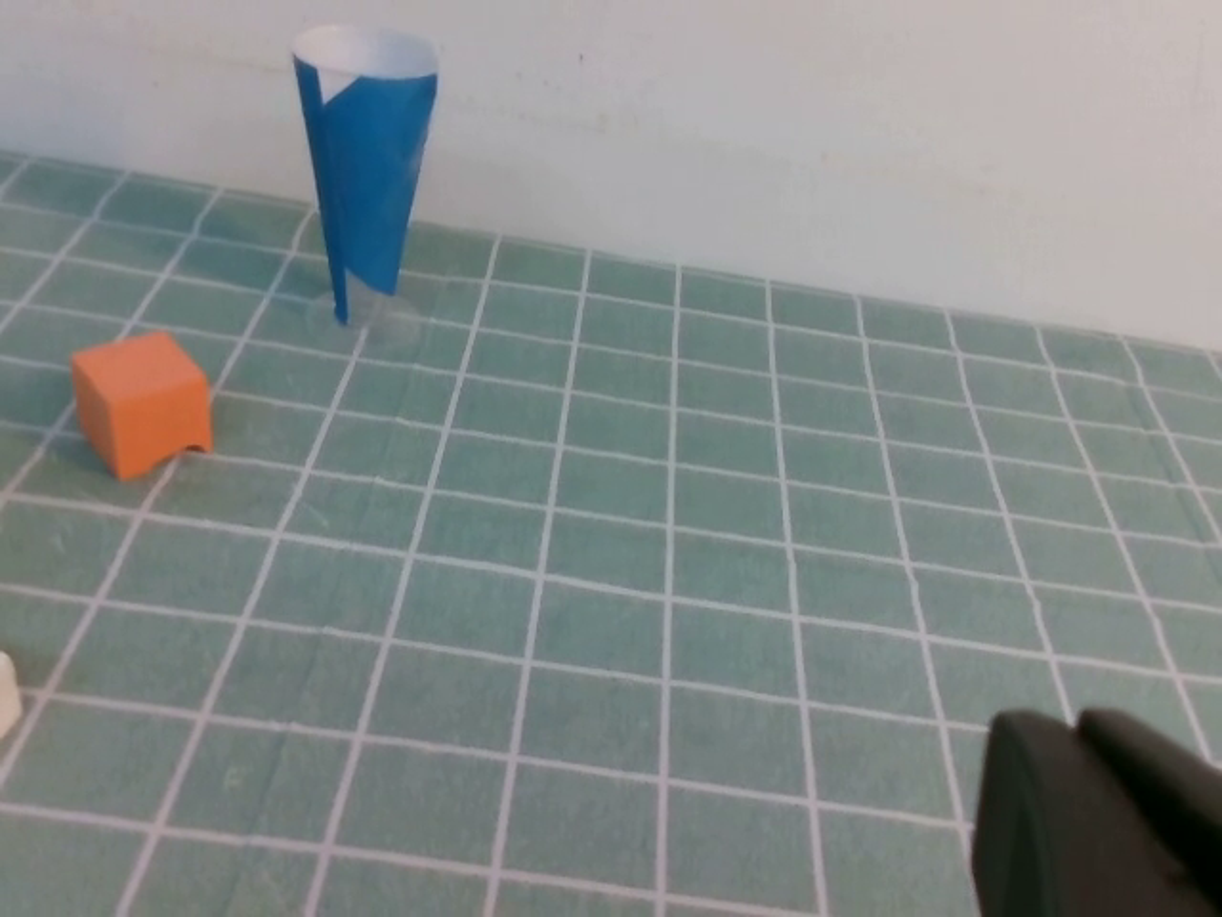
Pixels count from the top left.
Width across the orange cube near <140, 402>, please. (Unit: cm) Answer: 4.9 cm
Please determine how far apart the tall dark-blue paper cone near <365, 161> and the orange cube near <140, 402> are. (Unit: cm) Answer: 13.9 cm
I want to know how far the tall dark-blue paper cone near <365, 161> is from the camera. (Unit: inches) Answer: 19.0 in
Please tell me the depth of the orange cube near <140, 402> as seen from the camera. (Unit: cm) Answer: 42.7 cm
